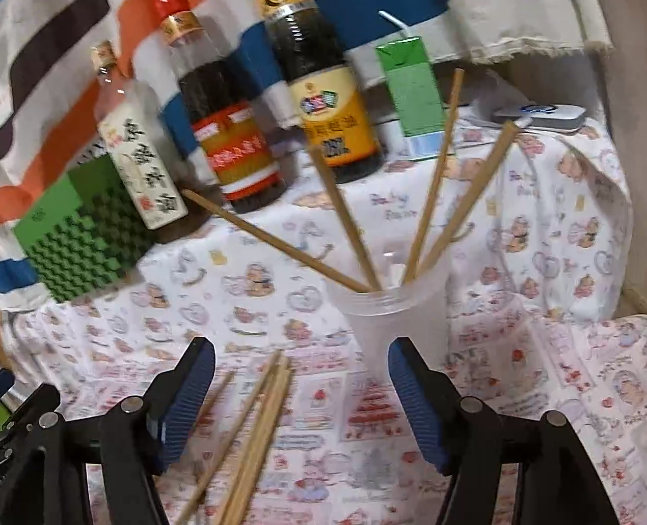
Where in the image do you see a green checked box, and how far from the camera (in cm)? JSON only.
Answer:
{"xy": [82, 233], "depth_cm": 26.0}

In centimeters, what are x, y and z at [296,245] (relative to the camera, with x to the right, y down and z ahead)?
(-2.4, -1.6, 28.5)

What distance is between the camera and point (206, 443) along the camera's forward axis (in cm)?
24.3

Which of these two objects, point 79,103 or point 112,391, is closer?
point 79,103

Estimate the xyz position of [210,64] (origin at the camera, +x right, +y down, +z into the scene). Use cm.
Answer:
(-10.4, -18.8, 23.8)

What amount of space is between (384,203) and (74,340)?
50.7 centimetres

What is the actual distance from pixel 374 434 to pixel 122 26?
47.7 centimetres

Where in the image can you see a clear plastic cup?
[397, 319]

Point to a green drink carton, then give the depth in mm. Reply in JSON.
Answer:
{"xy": [413, 95], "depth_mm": 224}

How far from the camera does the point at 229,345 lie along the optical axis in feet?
1.173

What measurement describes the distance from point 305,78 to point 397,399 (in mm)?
272

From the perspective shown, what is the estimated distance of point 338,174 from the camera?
0.269 meters

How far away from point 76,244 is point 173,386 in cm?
30.3

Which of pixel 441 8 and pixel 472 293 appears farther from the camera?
pixel 472 293

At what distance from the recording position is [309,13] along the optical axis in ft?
0.651

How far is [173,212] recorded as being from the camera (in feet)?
0.999

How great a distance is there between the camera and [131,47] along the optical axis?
23.7 cm

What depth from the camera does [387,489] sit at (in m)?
0.166

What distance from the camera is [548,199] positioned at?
22.9 centimetres
